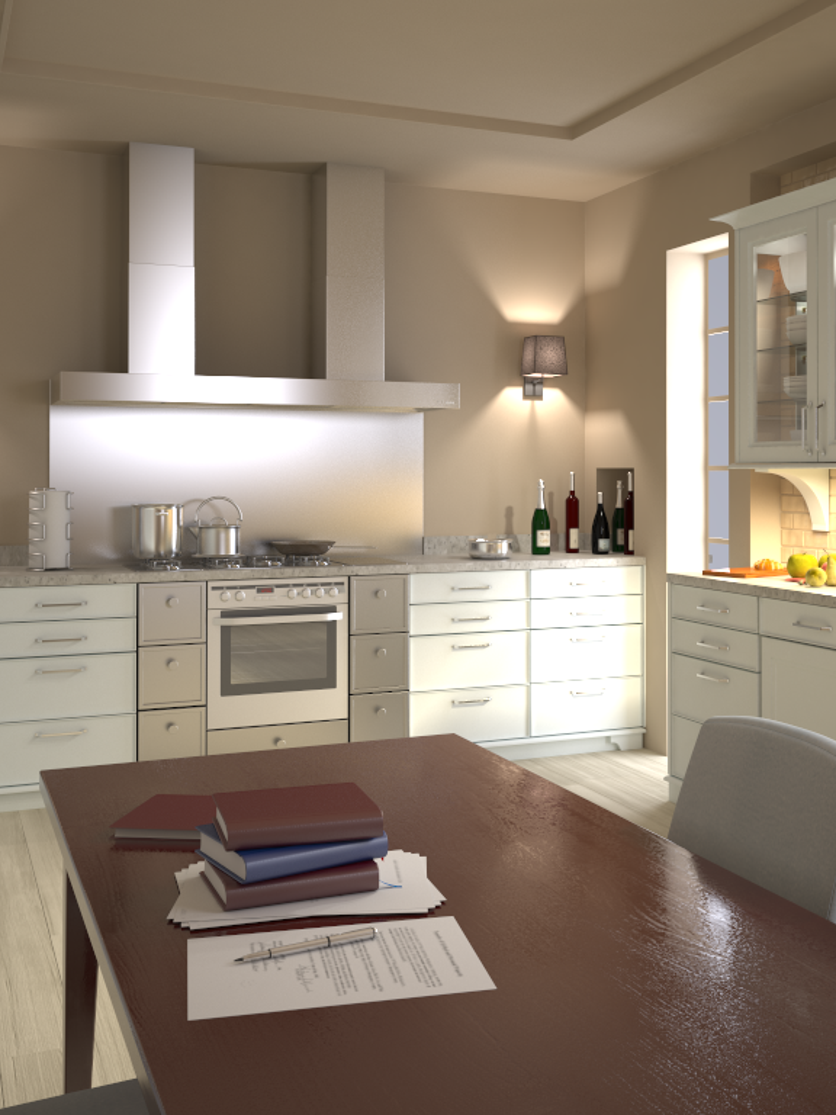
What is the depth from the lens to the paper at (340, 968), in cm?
130.8
